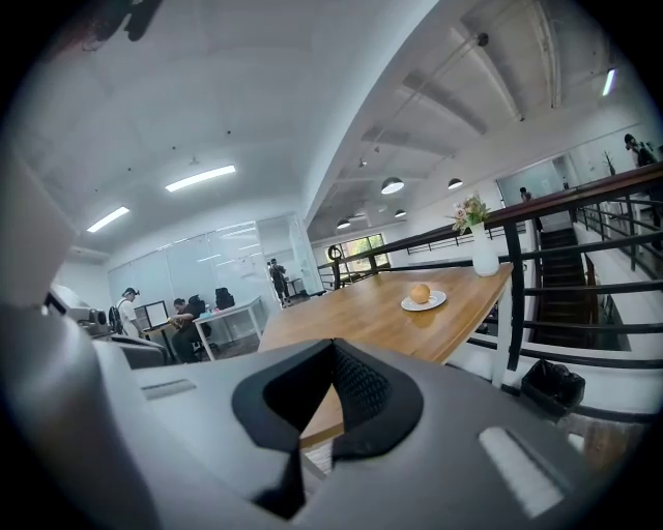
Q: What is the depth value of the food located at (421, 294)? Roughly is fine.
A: approximately 0.5 m
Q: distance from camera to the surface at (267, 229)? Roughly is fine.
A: approximately 3.9 m
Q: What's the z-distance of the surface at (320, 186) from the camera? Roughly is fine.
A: approximately 2.3 m
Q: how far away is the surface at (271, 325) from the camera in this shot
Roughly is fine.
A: approximately 0.8 m
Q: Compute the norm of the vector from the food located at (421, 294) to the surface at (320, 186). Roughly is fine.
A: approximately 2.3 m
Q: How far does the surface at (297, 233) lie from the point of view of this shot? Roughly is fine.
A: approximately 3.7 m
